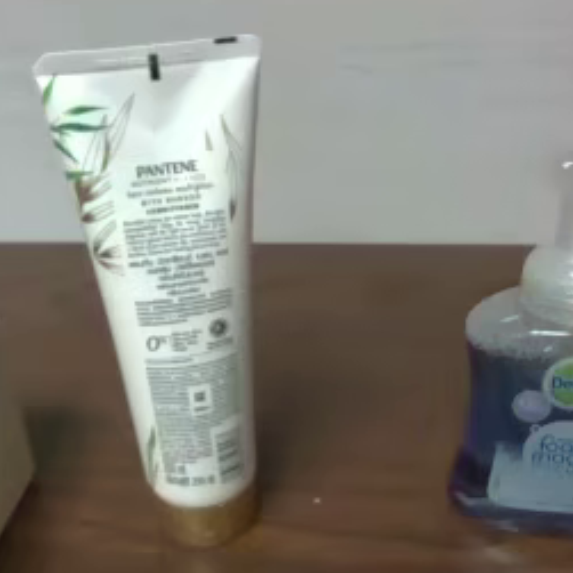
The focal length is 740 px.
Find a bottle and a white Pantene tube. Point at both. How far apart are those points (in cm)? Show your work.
Bottle: at (569, 341), depth ≈ 27.8 cm
White Pantene tube: at (149, 103), depth ≈ 25.0 cm
Difference across the image ≈ 17.4 cm
Depth difference = 27.8 − 25.0 = 2.8 cm
Distance = √(difference across the image² + depth difference²) = √(17.4² + 2.8²) = 17.6 cm
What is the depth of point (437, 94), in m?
0.535
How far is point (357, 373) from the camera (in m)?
0.449
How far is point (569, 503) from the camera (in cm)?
31.4
